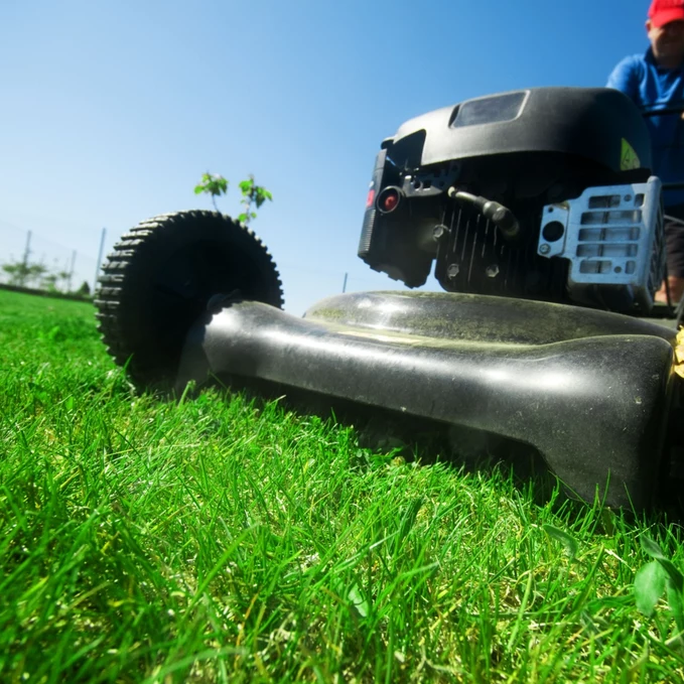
What's the distance to the engine cover from the camera position (centimeters)? Roughly 75 cm
Which of the black mower deck or the surface at (633,207) is the shorter distance from the camera? The black mower deck
From where the camera sits, does the surface at (619,375) lie nearer than the small front wheel @ (175,288)? Yep
Calculate the distance from the small front wheel @ (175,288) to the engine cover @ (515,197). Measure in centimeters. Roughly 41 cm
Give the depth of the surface at (636,262) relative to the camera. Measure in centimeters. Roughly 67 cm
